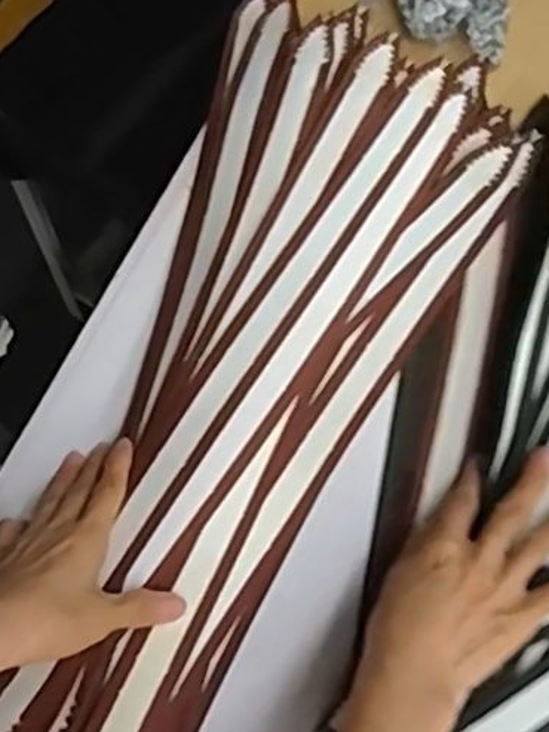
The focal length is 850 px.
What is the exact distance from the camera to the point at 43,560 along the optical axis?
441 millimetres

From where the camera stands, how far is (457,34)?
26.58 inches

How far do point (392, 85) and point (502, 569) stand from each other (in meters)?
0.355

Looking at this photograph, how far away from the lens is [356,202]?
0.597 m

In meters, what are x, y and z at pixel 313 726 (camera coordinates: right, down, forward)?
(0.023, 0.217, 0.509)

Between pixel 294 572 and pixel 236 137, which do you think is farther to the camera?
pixel 236 137

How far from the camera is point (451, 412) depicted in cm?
58.2

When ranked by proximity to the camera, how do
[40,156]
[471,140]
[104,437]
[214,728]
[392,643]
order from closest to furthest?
[392,643]
[214,728]
[104,437]
[471,140]
[40,156]

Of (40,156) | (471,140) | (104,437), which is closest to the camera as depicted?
(104,437)

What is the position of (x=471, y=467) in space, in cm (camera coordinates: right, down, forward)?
(13.0, 6.7, 56.5)

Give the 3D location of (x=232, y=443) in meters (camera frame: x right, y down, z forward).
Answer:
(-0.027, 0.048, 0.524)

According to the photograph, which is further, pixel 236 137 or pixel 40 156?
pixel 40 156

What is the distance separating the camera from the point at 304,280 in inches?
22.43

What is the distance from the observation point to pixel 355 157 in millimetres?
606

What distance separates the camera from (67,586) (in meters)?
0.441

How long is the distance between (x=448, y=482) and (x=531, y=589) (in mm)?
86

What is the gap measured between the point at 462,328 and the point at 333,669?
24.9 centimetres

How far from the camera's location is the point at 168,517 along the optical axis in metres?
0.500

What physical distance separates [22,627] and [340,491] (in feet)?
0.744

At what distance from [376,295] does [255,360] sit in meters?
0.106

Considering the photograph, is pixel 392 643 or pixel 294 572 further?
pixel 294 572

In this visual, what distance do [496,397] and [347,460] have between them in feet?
0.370

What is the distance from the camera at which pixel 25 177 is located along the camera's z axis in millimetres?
971
